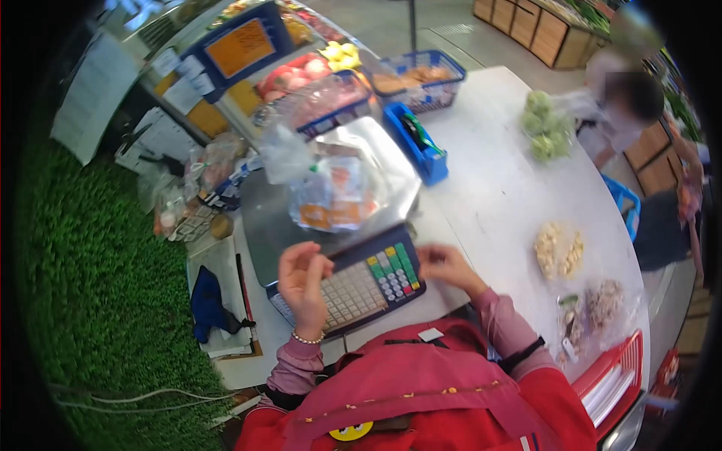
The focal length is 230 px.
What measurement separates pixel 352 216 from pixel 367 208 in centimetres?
3.1

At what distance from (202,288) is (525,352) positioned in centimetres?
81.5

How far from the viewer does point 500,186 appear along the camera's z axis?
1.738 ft

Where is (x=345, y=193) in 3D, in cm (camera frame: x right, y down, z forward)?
(-3.4, -6.6, 34.7)

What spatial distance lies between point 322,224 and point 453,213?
1.062 feet

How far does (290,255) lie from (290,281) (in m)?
0.038

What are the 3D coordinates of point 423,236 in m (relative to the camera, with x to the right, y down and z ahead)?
(0.129, 0.000, 0.523)

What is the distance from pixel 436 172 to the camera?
20.25 inches

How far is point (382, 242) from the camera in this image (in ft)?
1.338

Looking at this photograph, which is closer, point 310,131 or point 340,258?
point 340,258

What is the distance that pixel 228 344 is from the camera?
0.510 m

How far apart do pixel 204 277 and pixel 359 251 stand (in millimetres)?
514

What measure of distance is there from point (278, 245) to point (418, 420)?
377mm

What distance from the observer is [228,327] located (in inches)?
20.18

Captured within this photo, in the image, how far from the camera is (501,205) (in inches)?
20.37

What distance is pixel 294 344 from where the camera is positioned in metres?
0.320

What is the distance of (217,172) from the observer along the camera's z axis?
1.574ft

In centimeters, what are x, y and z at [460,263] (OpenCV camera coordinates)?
(17.9, 5.1, 41.7)

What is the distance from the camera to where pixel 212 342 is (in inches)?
20.31
